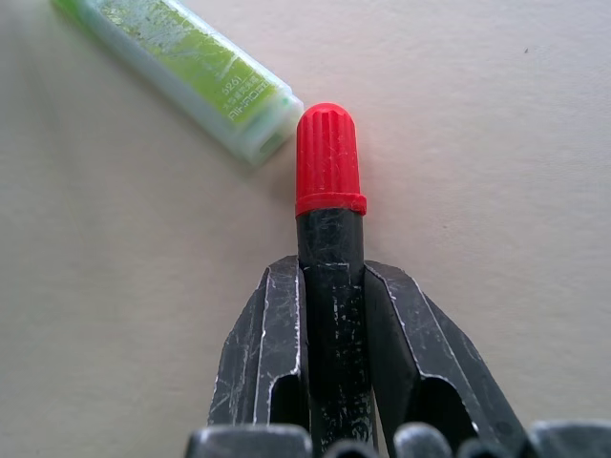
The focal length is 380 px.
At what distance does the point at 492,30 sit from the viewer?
0.391 feet

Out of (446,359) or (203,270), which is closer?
(446,359)

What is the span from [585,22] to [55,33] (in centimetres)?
17.4

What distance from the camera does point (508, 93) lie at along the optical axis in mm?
113

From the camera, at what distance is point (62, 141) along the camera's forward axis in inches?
4.72

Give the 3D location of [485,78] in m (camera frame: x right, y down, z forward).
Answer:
(0.057, -0.046, 0.115)

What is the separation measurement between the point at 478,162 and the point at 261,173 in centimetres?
6.3

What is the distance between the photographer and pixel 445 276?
0.325 ft

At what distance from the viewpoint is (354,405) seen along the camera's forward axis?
7.9 cm

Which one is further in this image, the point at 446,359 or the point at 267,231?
the point at 267,231

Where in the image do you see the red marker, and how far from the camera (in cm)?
(330, 161), 9.3 cm

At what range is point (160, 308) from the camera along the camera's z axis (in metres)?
0.104

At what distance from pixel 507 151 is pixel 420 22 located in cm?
5.2

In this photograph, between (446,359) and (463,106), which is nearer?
(446,359)

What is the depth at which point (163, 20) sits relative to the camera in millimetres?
114

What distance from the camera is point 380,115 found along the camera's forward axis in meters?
0.114

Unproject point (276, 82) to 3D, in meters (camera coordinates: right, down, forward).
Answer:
(-0.007, -0.042, 0.107)
